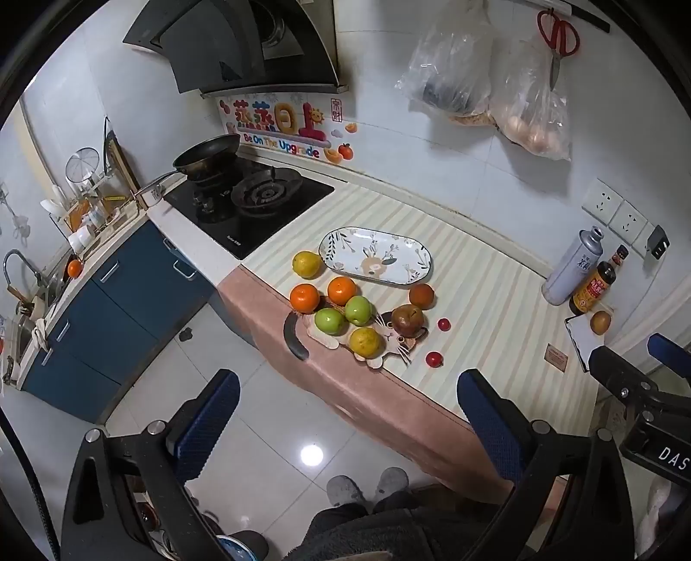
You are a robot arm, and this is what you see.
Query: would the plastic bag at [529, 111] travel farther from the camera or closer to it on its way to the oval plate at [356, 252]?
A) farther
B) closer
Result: A
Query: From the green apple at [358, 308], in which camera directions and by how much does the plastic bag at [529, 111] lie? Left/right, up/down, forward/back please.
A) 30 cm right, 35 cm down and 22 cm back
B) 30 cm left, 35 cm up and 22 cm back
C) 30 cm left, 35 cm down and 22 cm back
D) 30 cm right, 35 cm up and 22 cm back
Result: D
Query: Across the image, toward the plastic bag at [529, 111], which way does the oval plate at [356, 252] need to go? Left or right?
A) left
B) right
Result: B
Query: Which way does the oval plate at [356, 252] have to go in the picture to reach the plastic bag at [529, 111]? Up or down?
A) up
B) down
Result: A
